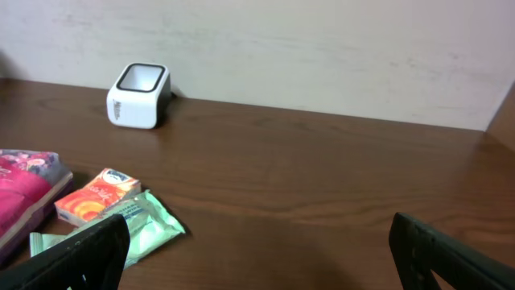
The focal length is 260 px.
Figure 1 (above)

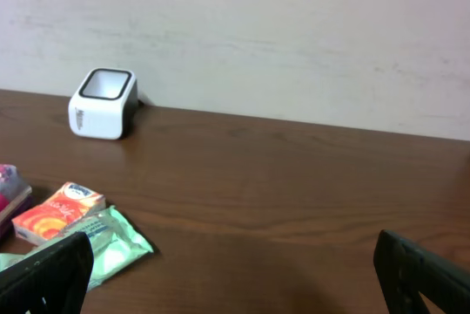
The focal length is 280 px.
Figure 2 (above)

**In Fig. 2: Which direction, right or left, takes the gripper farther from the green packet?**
Right

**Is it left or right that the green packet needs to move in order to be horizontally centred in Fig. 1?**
Right

